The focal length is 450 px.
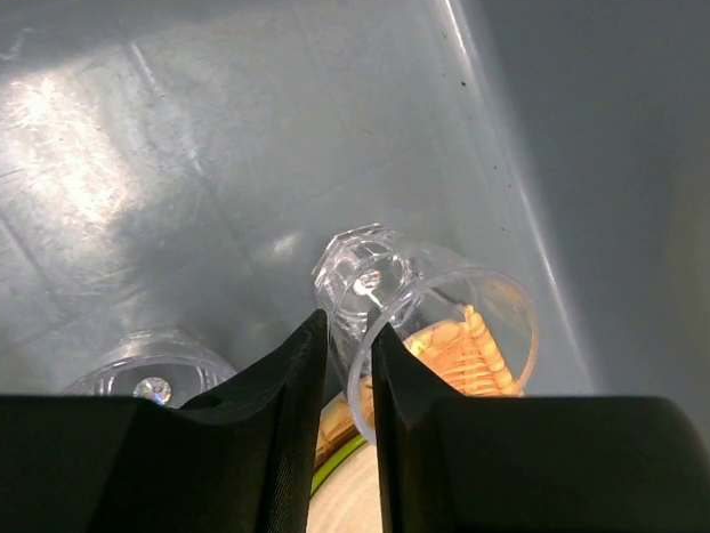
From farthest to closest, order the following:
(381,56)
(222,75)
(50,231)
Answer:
1. (381,56)
2. (222,75)
3. (50,231)

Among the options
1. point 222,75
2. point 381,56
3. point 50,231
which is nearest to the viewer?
point 50,231

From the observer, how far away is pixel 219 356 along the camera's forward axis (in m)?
0.194

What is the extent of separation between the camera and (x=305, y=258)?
0.207 m

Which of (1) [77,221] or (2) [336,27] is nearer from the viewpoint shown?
(1) [77,221]

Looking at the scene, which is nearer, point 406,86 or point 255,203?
point 255,203

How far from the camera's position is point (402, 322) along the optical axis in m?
0.209

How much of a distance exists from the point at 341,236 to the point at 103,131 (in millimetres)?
105

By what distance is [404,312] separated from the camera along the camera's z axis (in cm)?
21.0

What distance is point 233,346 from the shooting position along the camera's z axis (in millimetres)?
196

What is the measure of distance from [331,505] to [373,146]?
0.533 feet

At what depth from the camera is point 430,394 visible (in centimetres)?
8.0

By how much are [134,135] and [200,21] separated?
54mm

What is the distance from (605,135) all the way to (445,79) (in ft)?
0.271

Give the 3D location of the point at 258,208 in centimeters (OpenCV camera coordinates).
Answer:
(-4.2, -2.5, 19.7)

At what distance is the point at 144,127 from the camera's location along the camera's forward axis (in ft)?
0.575

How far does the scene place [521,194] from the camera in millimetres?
253

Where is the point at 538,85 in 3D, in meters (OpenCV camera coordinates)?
(0.091, -0.090, 0.218)

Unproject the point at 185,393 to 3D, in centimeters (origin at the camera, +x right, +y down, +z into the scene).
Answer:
(-7.1, 5.3, 18.8)

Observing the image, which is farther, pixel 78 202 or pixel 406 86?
pixel 406 86

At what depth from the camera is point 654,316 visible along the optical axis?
228mm

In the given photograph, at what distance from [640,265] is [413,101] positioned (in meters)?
0.141

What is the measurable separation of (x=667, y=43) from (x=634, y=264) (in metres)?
0.104
